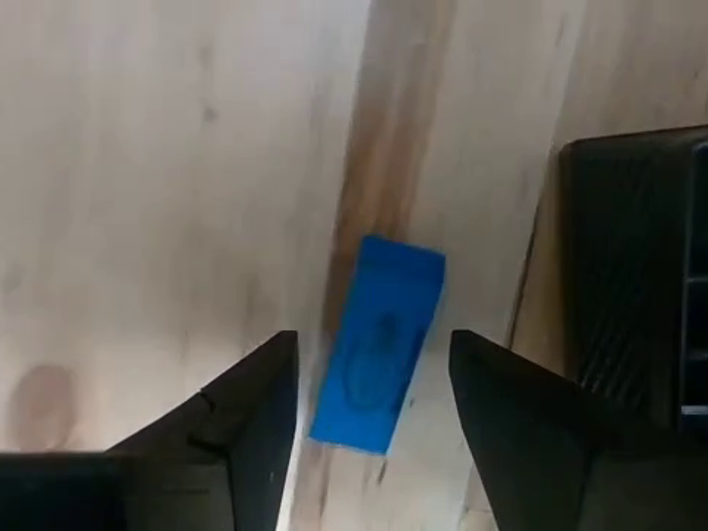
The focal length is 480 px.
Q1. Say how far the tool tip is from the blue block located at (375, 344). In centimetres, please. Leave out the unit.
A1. 0.4

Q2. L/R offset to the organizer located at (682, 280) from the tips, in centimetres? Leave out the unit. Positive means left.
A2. -4.2

